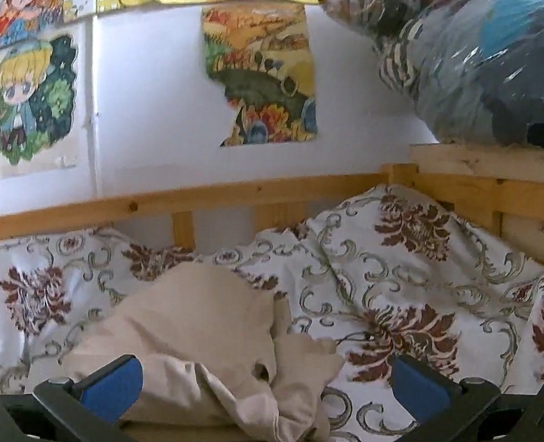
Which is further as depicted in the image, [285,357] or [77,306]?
[77,306]

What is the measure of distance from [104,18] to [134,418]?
0.957 meters

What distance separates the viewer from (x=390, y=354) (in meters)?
0.444

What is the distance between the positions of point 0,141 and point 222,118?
0.608 meters

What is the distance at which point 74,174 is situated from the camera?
34.62 inches

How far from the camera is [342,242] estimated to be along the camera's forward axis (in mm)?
704

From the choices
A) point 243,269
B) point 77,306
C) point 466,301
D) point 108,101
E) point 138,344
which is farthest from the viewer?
point 108,101

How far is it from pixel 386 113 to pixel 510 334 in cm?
76.2

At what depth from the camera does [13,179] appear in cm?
84.9

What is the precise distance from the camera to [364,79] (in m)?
0.967

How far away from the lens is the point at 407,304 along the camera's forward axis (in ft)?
1.671

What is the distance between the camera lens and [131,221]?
865 mm

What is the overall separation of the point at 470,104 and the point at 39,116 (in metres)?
0.974

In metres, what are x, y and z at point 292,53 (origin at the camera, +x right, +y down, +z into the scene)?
(0.054, -0.435, 0.932)

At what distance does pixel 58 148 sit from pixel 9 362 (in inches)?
23.52

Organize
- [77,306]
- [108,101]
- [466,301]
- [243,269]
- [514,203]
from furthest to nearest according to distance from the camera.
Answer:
[108,101], [243,269], [77,306], [514,203], [466,301]

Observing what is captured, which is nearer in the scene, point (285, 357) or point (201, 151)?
point (285, 357)

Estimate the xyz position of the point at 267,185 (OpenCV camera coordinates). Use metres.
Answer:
(-0.011, -0.082, 0.893)

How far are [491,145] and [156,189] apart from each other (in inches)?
29.27

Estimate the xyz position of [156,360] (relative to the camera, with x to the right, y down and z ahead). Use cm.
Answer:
(-9.9, 11.8, 30.5)

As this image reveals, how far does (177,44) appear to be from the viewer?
886mm

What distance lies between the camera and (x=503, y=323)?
366 millimetres

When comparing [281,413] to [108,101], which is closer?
[281,413]
